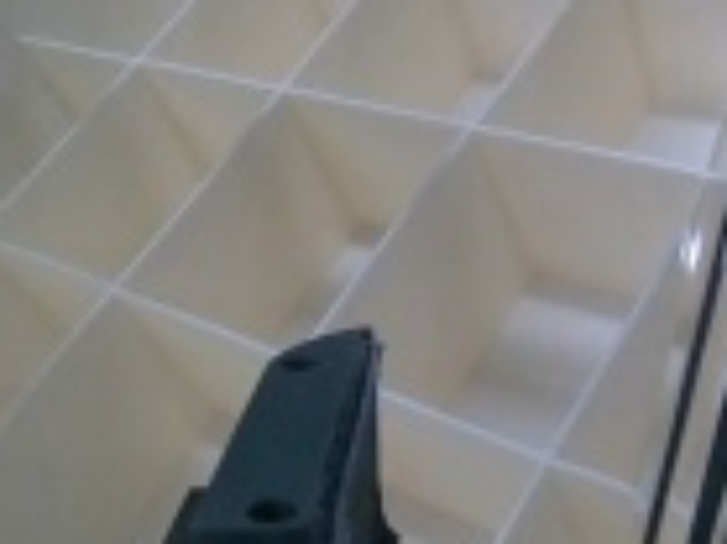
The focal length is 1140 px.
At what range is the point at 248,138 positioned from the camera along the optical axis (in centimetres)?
26.8

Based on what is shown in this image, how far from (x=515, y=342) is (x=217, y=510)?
0.185m

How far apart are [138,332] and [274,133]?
0.057m

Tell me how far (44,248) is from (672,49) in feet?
0.532

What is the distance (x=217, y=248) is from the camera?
266mm

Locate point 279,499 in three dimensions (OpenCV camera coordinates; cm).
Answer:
(-0.6, 1.6, 7.7)

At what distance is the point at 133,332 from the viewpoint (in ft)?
0.831

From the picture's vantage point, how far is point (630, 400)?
193mm

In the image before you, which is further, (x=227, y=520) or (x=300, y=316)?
(x=300, y=316)

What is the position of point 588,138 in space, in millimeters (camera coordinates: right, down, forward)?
(53, -31, 265)

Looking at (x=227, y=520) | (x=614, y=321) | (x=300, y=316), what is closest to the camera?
(x=227, y=520)

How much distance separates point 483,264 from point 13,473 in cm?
10.8

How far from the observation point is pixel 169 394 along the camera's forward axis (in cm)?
26.3

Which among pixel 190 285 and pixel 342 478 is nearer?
pixel 342 478

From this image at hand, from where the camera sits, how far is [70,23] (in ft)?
1.132

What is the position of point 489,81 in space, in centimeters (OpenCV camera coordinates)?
(3.5, -5.1, 31.1)

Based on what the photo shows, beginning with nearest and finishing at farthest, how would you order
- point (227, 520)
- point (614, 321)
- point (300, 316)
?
point (227, 520) → point (614, 321) → point (300, 316)

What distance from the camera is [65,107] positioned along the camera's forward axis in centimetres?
33.9

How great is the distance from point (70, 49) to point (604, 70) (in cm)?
15.4

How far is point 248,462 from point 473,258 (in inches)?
6.60

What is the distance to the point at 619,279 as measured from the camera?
0.248 meters

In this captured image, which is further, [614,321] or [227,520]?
[614,321]

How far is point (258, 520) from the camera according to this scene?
0.077 m
